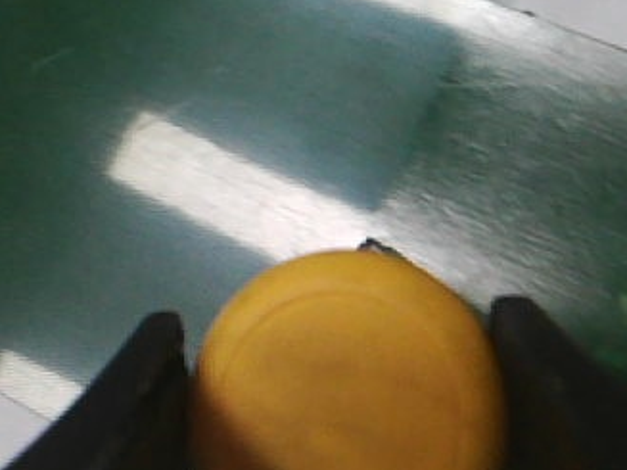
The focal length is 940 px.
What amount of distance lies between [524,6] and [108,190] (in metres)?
0.15

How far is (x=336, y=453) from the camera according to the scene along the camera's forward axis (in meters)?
0.10

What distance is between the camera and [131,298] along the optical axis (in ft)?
0.84

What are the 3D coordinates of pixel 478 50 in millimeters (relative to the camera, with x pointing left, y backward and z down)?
(-43, -243, -48)

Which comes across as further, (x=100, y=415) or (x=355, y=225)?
(x=355, y=225)

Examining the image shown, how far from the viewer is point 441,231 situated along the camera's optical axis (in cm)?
24.0

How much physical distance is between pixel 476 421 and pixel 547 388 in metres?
0.01

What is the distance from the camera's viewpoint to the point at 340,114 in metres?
0.25

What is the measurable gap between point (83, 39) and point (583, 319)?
15.6 cm

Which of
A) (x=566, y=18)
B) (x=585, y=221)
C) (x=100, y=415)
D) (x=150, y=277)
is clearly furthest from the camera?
(x=566, y=18)

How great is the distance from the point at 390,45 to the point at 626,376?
101mm

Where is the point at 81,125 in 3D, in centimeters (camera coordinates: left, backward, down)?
(6.5, -26.4, -3.1)

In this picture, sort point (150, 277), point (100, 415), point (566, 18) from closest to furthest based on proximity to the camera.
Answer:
point (100, 415) < point (150, 277) < point (566, 18)

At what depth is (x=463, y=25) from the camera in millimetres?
244

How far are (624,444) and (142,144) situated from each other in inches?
7.73

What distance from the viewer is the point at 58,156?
0.867 ft

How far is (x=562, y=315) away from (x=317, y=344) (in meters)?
0.14

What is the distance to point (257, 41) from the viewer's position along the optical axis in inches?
10.07

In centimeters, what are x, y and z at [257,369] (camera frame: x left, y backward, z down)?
(0.6, -10.5, 1.4)

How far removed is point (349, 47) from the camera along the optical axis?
25.0cm

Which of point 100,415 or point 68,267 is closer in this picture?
point 100,415

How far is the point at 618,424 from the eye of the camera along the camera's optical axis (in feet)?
0.28

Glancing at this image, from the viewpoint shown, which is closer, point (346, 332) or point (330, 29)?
point (346, 332)
